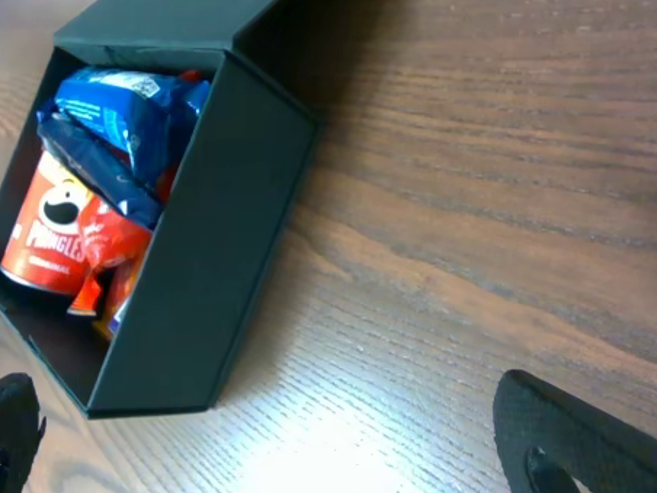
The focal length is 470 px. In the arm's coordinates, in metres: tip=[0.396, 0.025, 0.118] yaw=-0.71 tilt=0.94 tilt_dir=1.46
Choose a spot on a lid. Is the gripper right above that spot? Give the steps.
Lid: pixel (180, 13)
Spot straight below the gripper: (455, 399)
Error right in the image ≈ -0.101 m
Error up in the image ≈ 0.199 m
Image right, in the arm's axes = (cos(yaw), sin(yaw)) = (cos(-0.71), sin(-0.71)) = (0.758, -0.652)
Image up, in the arm's axes = (-sin(yaw), cos(yaw)) = (0.652, 0.758)
Move = error right · image right + error up · image up = -0.101 · (0.758, -0.652) + 0.199 · (0.652, 0.758) = (0.053, 0.217) m
New position = tip + move = (0.396, 0.025) + (0.053, 0.217) = (0.449, 0.242) m
Distance to move = √(0.053² + 0.217²) = 0.223 m
Lined up (within 0.02 m)? 0.223 ≥ 0.02, so no
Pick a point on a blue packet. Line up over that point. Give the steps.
Blue packet: pixel (80, 151)
Spot straight below the gripper: (455, 399)
Error right in the image ≈ -0.156 m
Error up in the image ≈ 0.125 m
Image right, in the arm's axes = (cos(yaw), sin(yaw)) = (cos(-0.71), sin(-0.71)) = (0.758, -0.652)
Image up, in the arm's axes = (-sin(yaw), cos(yaw)) = (0.652, 0.758)
Move = error right · image right + error up · image up = -0.156 · (0.758, -0.652) + 0.125 · (0.652, 0.758) = (-0.037, 0.196) m
New position = tip + move = (0.396, 0.025) + (-0.037, 0.196) = (0.359, 0.221) m
Distance to move = √((-0.037)² + 0.196²) = 0.199 m
Already lined up (within 0.02 m)? 0.199 ≥ 0.02, so no
